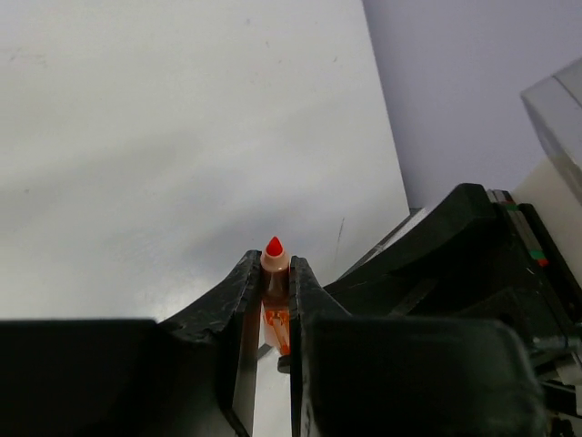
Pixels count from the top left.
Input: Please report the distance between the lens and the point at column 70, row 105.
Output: 32.2 cm
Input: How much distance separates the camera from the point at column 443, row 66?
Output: 63.9 cm
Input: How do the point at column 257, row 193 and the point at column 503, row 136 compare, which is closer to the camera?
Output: The point at column 257, row 193
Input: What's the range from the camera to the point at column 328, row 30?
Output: 57.8 cm
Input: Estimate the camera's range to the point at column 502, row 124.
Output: 61.6 cm
